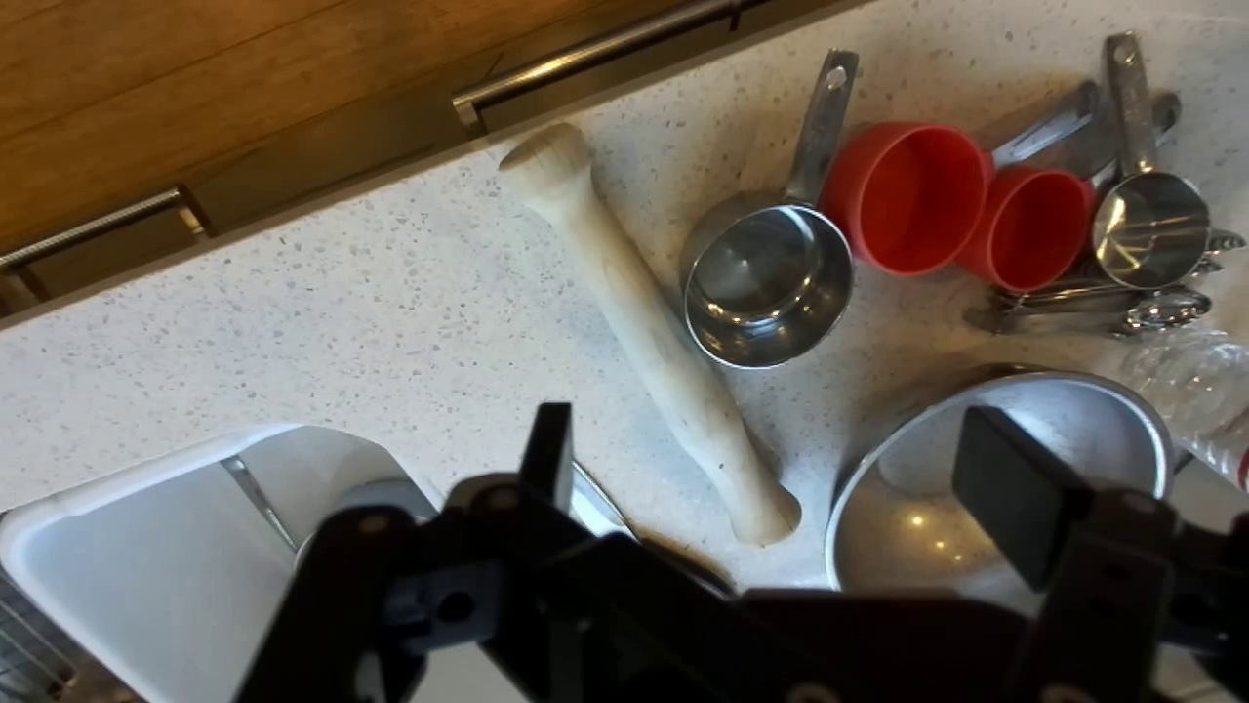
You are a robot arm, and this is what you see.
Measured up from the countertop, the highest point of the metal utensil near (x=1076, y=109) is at 1 in.
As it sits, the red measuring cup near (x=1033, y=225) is 2 in tall.
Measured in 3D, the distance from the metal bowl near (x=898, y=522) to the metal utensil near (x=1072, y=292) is 7 in.
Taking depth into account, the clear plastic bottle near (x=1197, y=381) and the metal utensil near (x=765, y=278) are 10 in apart.
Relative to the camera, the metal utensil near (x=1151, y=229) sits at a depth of 15 in.
